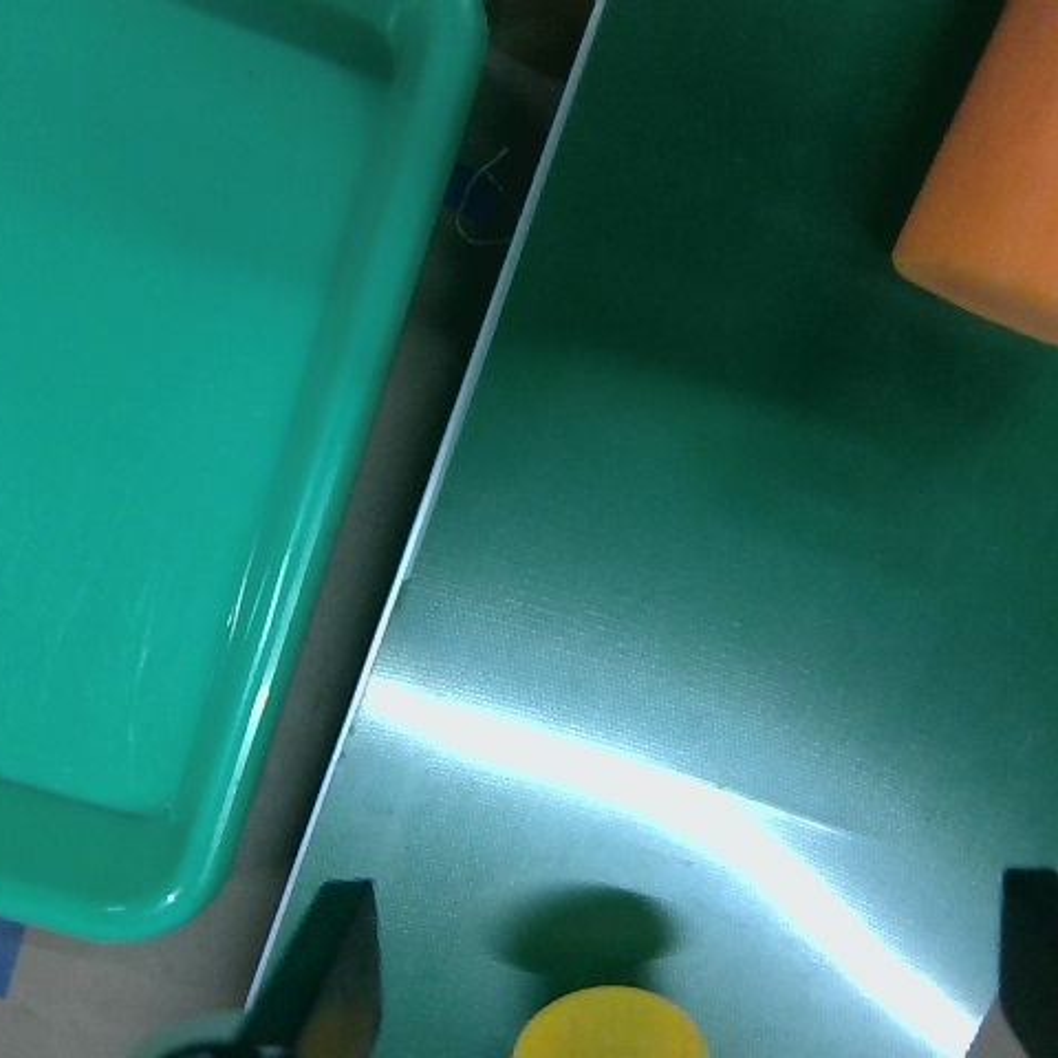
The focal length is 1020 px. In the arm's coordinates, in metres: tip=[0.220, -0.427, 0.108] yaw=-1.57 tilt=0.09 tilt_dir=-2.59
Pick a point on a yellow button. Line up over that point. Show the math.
Yellow button: at (594, 1023)
Spot straight below the gripper: (655, 783)
Offset right in the image ≈ -0.014 m
Offset up in the image ≈ -0.044 m
Image right, in the arm's axes = (cos(yaw), sin(yaw)) = (cos(-1.57), sin(-1.57)) = (0.001, -1.000)
Image up, in the arm's axes = (-sin(yaw), cos(yaw)) = (1.000, 0.001)
Move = offset right * image right + offset up * image up = -0.014 * (0.001, -1.000) + (-0.044) * (1.000, 0.001) = (-0.044, 0.014) m
Target = tip + move = (0.220, -0.427) + (-0.044, 0.014) = (0.176, -0.413) m
Length of the move = sqrt((-0.044)^2 + 0.014^2) = 0.046 m
Lined up already (within 0.02 m)? 0.046 >= 0.02, so no
